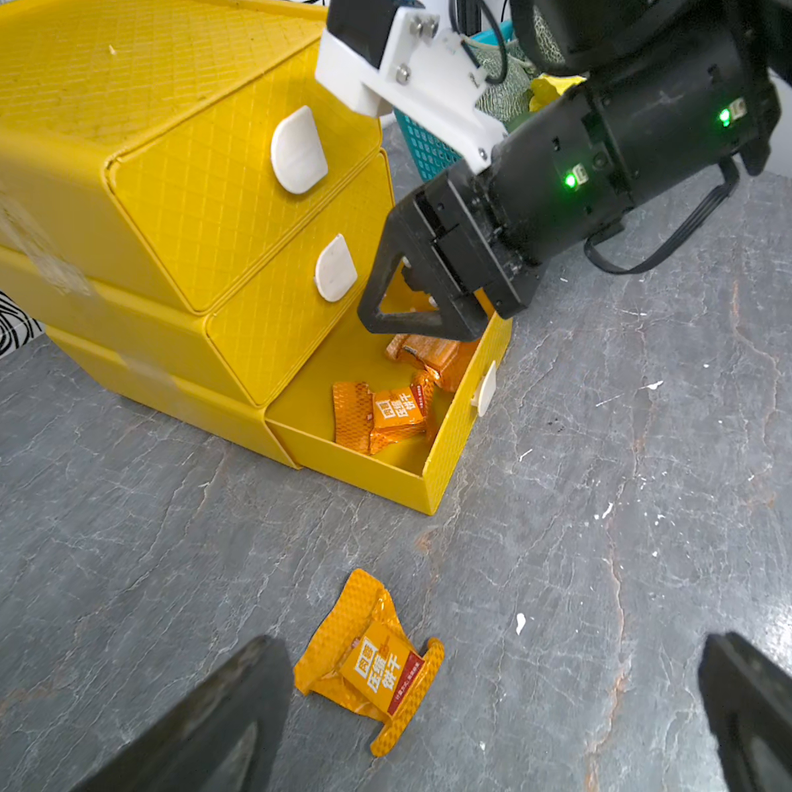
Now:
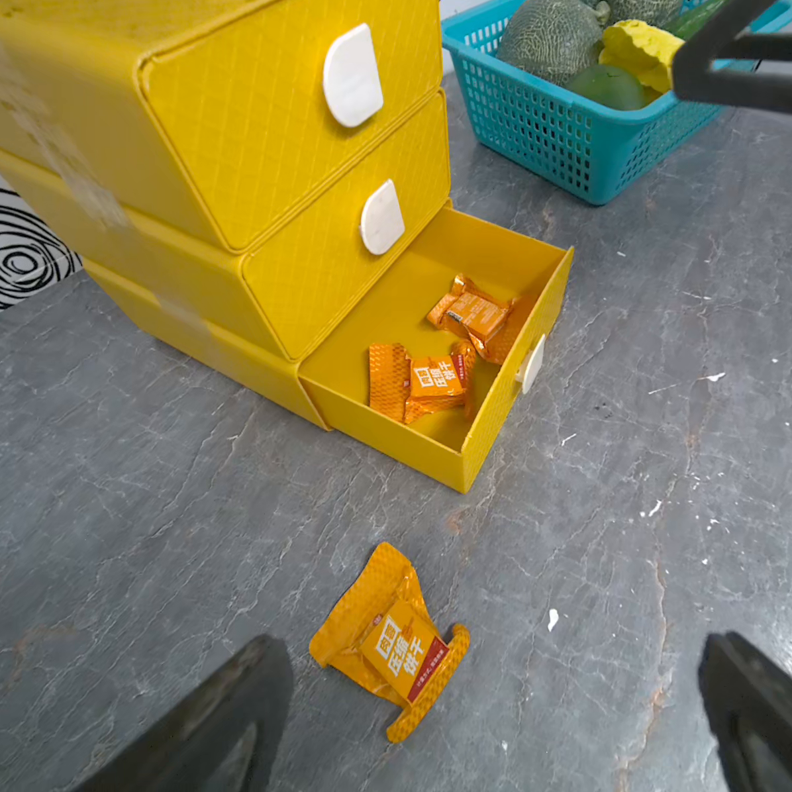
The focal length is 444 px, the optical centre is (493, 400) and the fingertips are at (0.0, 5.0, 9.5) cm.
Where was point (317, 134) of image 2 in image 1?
[269, 202]
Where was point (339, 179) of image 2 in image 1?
[292, 238]
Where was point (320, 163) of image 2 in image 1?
[274, 227]
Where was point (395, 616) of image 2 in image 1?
[372, 637]
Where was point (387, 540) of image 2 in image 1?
[360, 566]
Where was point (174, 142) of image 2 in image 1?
[139, 225]
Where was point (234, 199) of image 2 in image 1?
[196, 267]
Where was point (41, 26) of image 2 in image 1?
[11, 134]
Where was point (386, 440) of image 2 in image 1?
[353, 472]
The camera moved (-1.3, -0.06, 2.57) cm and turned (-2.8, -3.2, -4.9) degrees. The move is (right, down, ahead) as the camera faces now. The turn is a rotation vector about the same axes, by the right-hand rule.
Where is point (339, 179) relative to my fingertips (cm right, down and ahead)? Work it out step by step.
In image 1: (292, 238)
Lens distortion: small, but non-square pixels can throw off triangulation
Depth ~ 23.9 cm
Right of the camera ~ -8.3 cm
Down from the camera ~ -11.2 cm
Offset = (right, down, depth) - fingertips = (-8.3, -11.2, 23.9) - (0.0, 5.0, 9.5) = (-8.3, -16.2, 14.4) cm
Would closing now pinch that exact spot? no
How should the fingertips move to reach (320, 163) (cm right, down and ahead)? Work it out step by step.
In image 1: (274, 227)
Lens distortion: small, but non-square pixels can throw off triangulation
Depth ~ 22.2 cm
Right of the camera ~ -8.6 cm
Down from the camera ~ -11.1 cm
Offset = (right, down, depth) - fingertips = (-8.6, -11.1, 22.2) - (0.0, 5.0, 9.5) = (-8.6, -16.1, 12.7) cm
Would closing now pinch that exact spot? no
